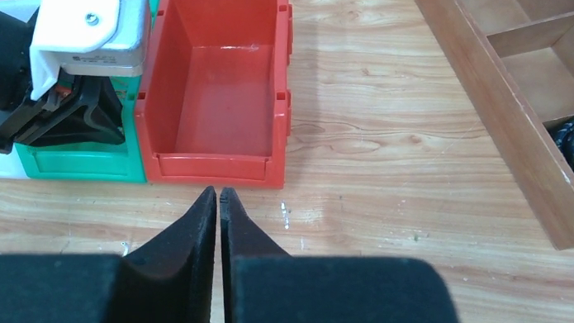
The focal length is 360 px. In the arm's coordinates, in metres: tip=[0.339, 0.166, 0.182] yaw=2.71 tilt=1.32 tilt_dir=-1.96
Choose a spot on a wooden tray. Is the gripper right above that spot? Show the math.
Wooden tray: at (501, 2)
Where the gripper would land: (261, 261)
Offset right in the picture ≈ 0.254 m
Offset up in the picture ≈ 0.246 m
Picture right, in the arm's axes = (cos(yaw), sin(yaw)) = (cos(2.71), sin(2.71)) = (-0.908, 0.418)
Picture up, in the arm's axes = (-sin(yaw), cos(yaw)) = (-0.418, -0.908)
Move = offset right * picture right + offset up * picture up = 0.254 * (-0.908, 0.418) + 0.246 * (-0.418, -0.908) = (-0.333, -0.117) m
New position = tip + move = (0.339, 0.166) + (-0.333, -0.117) = (0.006, 0.049) m
Length of the move = sqrt((-0.333)^2 + (-0.117)^2) = 0.353 m
Lined up (within 0.02 m)? 0.353 >= 0.02, so no
